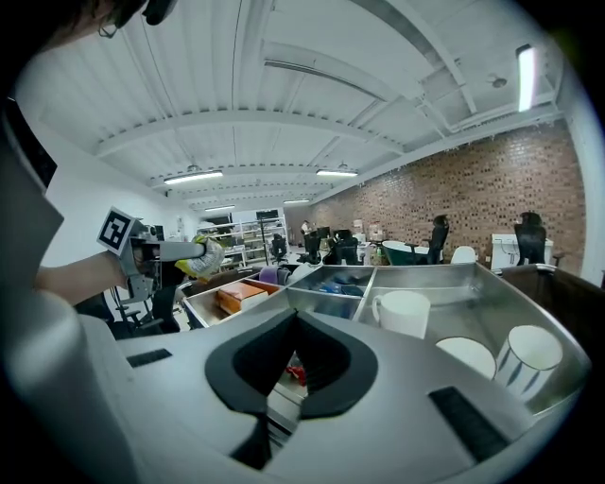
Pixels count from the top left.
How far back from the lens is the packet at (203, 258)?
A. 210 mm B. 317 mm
A
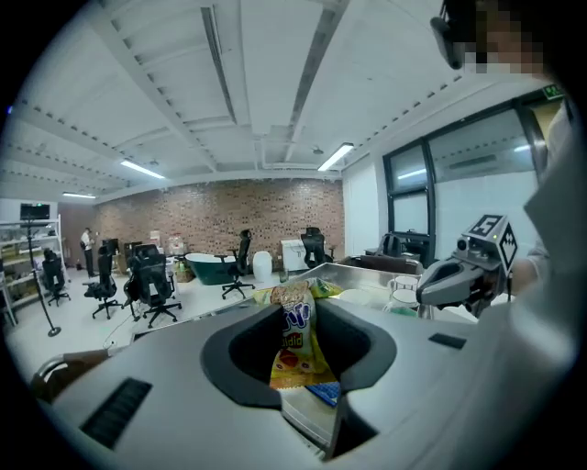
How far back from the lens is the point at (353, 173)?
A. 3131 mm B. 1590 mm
A
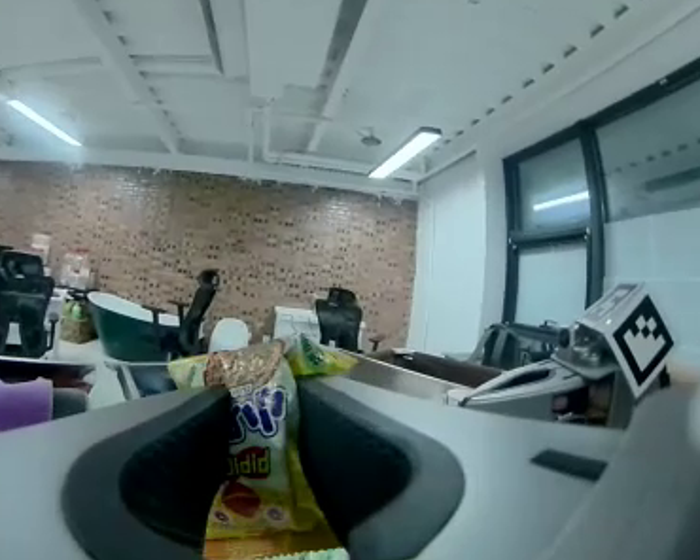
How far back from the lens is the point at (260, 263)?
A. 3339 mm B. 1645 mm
A
